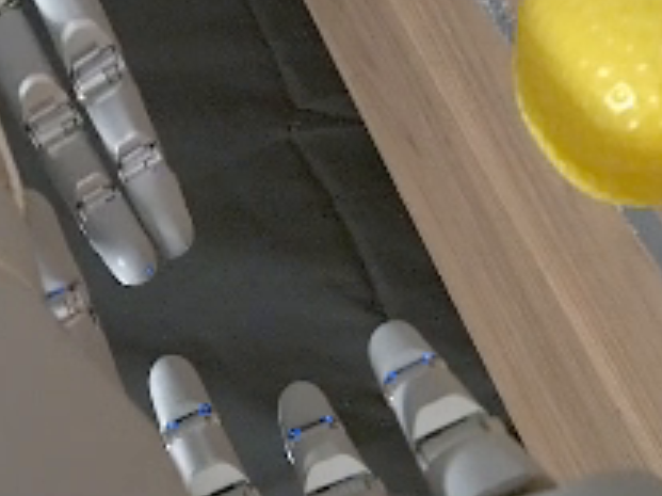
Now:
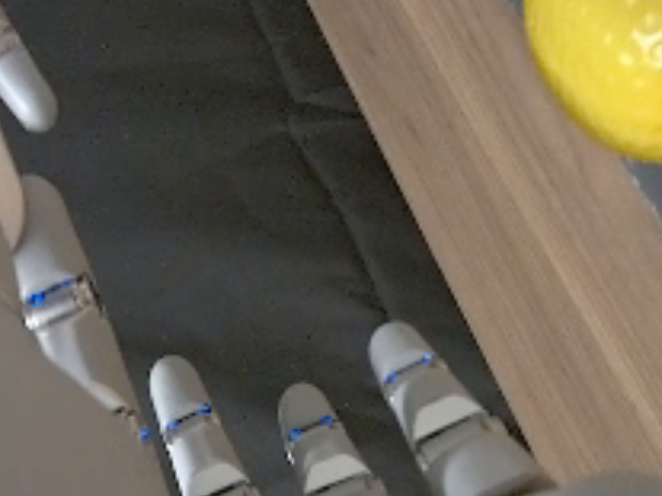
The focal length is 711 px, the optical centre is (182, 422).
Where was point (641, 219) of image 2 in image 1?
[624, 241]
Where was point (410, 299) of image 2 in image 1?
[410, 301]
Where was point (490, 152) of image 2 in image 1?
[486, 168]
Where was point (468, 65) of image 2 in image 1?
[464, 87]
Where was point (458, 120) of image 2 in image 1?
[456, 136]
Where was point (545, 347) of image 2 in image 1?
[538, 353]
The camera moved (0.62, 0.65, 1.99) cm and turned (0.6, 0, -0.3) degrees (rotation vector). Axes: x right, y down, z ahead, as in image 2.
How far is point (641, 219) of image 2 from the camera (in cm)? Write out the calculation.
Same point in image 1: (624, 241)
Lens distortion: small, but non-square pixels can throw off triangulation
Estimated depth ≈ 25.7 cm
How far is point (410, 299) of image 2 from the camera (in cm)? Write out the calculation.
Same point in image 1: (410, 301)
Lens distortion: small, but non-square pixels can throw off triangulation
Estimated depth ≈ 54.4 cm
